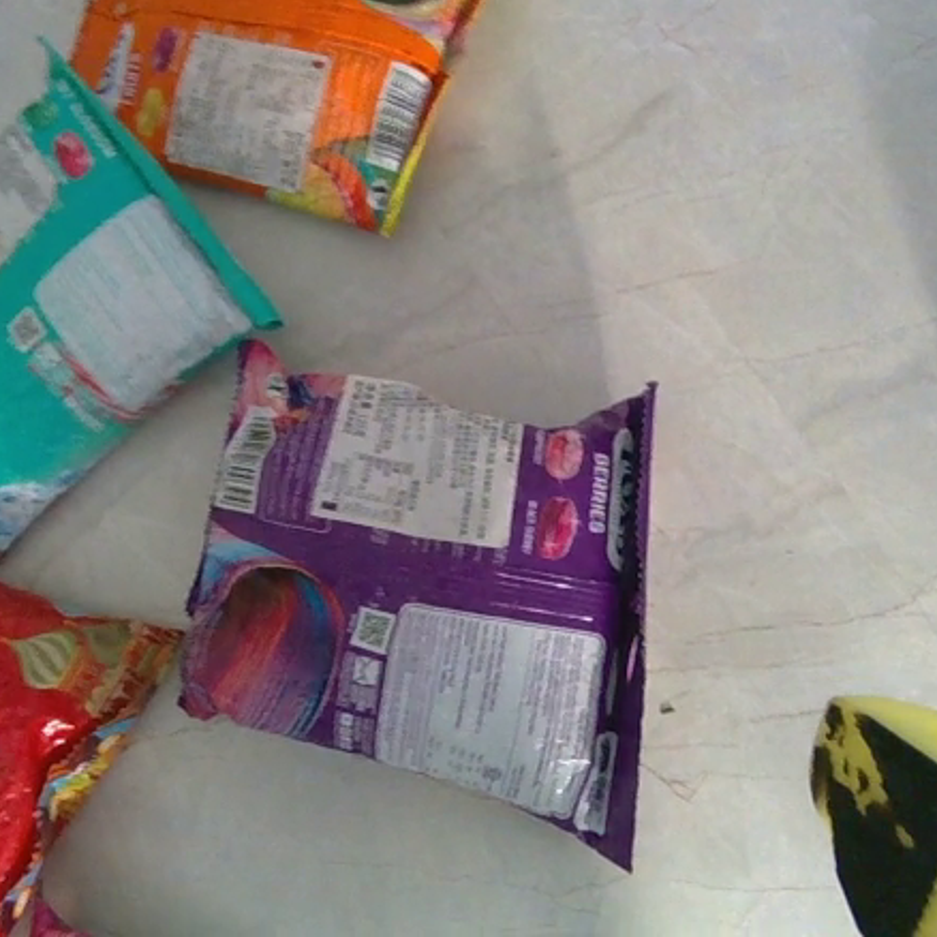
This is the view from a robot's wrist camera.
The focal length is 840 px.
Prompt: Cropping away the lower part of the picture bit by bit, which of the purple crinkly packet near column 418, row 600 or the teal packet near column 52, row 300 is the last to remain?
Response: the teal packet

Prompt: I want a half-size crop that excludes the orange packet near column 270, row 48. Which half do I discard, left or right?
Response: left

Prompt: If a pointer moved straight across the picture from left to right, would it pass the orange packet near column 270, row 48 before the teal packet near column 52, row 300?
Response: no

Prompt: Leave the leftmost of the two items and take the other. Which one gets taken, the teal packet near column 52, row 300 or the purple crinkly packet near column 418, row 600?
Response: the purple crinkly packet

